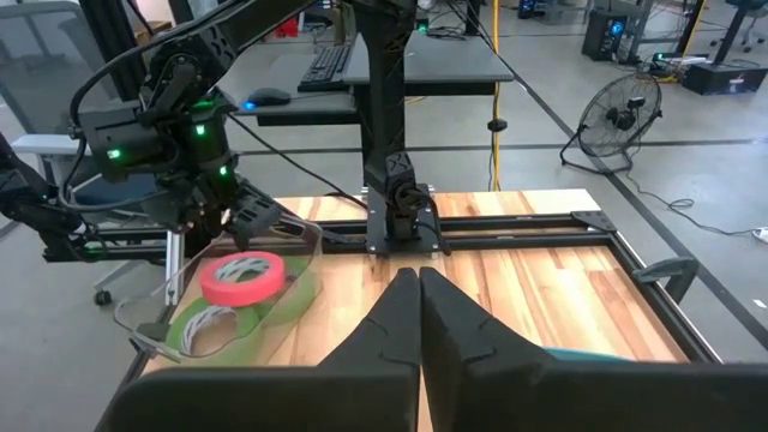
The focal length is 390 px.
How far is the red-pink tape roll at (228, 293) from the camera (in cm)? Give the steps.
Real span ≈ 11.3 cm
Edge pixels: (200, 283), (283, 275)
Span in the image = √((283 − 200)² + (283 − 275)²) = 83 px
Depth = focal length × real span / span in the image = 390 × 11.3 / 83 = 53.1 cm
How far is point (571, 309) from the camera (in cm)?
57.6
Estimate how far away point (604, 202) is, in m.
2.31
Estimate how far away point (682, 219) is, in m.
2.15
